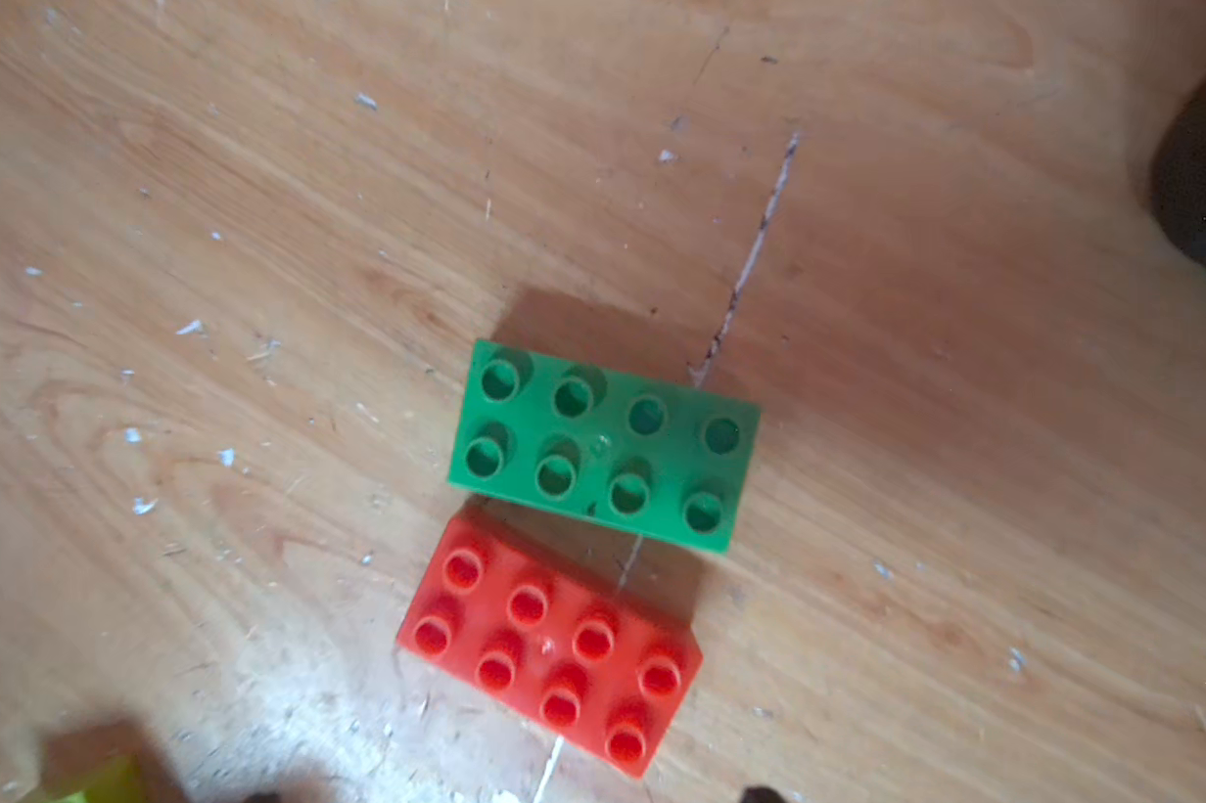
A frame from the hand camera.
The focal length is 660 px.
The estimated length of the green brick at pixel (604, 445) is 6.4 cm.
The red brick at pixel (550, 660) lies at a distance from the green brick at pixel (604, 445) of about 4.8 cm.
